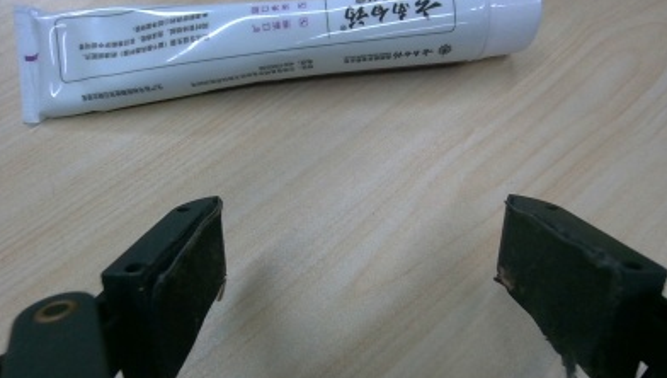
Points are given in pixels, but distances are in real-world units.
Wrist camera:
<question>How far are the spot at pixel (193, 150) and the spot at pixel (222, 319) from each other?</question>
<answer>Around 2.5 inches</answer>
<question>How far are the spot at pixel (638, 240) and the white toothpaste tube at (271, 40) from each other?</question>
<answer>Around 5.5 inches</answer>
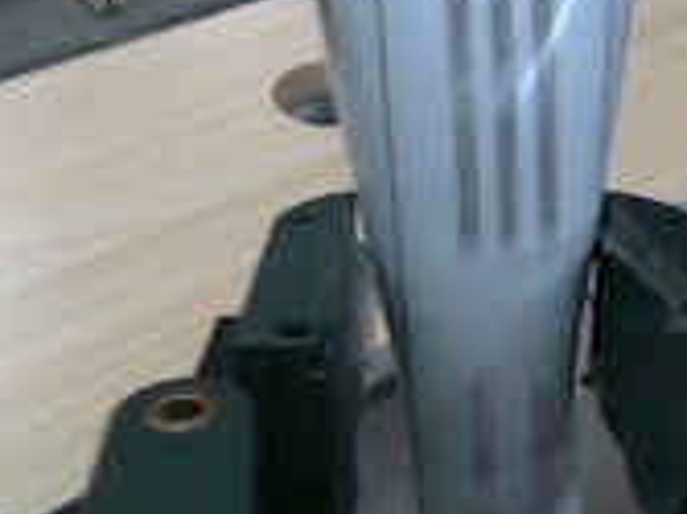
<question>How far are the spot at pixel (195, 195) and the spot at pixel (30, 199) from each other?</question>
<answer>Around 2.3 inches</answer>
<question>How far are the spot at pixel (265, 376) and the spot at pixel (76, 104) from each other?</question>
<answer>Around 12.6 inches</answer>
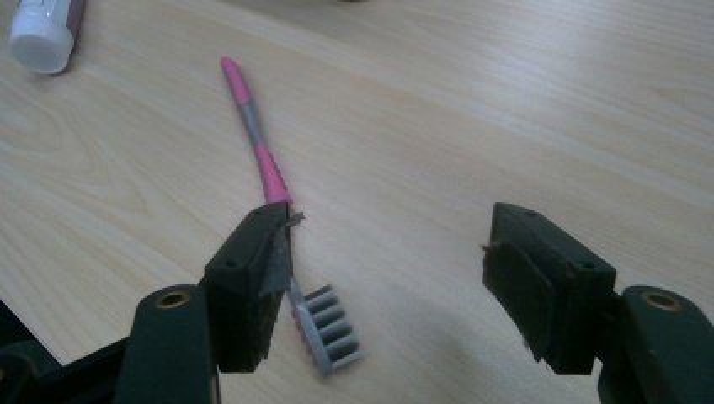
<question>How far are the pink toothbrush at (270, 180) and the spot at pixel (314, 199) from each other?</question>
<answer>Around 0.9 inches</answer>
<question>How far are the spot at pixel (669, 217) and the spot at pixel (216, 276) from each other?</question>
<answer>Around 7.0 inches</answer>
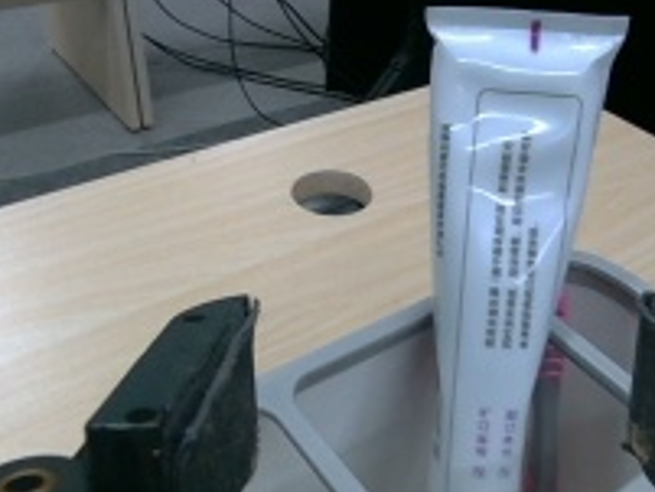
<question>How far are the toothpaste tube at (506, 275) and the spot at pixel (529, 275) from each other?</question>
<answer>Around 0.2 inches</answer>
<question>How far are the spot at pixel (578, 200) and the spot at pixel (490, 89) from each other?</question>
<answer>Around 1.4 inches</answer>
